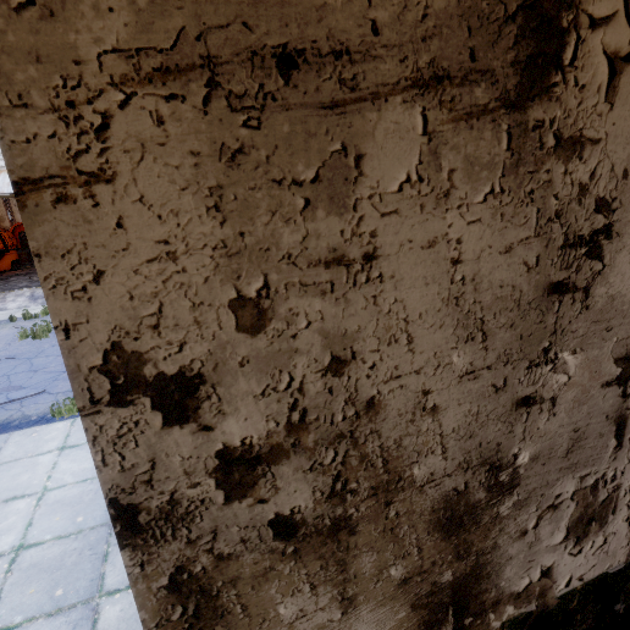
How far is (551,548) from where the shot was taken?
220 cm

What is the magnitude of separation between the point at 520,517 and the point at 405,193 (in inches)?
69.7

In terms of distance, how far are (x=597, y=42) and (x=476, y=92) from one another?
0.54m

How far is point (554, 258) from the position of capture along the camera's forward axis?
1.62 m

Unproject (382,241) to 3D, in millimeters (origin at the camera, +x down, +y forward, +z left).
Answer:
(-252, 1329, -230)

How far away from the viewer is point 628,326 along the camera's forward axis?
190cm

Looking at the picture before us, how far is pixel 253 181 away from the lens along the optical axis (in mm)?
1135

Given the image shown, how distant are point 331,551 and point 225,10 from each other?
1908mm

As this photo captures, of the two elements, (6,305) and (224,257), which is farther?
(6,305)

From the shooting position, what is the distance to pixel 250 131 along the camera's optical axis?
1.10m

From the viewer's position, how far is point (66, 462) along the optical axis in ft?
19.7

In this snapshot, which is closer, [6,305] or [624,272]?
[624,272]

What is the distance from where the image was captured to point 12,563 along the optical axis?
4.36 metres

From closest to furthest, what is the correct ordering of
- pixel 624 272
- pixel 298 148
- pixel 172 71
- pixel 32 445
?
pixel 172 71
pixel 298 148
pixel 624 272
pixel 32 445

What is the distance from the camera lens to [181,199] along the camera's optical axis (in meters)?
1.08

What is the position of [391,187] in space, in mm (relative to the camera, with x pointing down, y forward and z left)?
(-422, 1286, -251)

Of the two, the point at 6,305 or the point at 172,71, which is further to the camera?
the point at 6,305

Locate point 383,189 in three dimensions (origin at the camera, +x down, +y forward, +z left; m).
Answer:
(-0.41, 1.28, -0.23)

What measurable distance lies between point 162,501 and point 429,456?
41.9 inches

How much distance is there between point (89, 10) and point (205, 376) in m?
0.99

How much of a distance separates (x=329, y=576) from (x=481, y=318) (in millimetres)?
1263

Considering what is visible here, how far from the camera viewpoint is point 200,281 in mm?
1162

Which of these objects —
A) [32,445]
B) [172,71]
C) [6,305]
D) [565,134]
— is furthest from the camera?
[6,305]
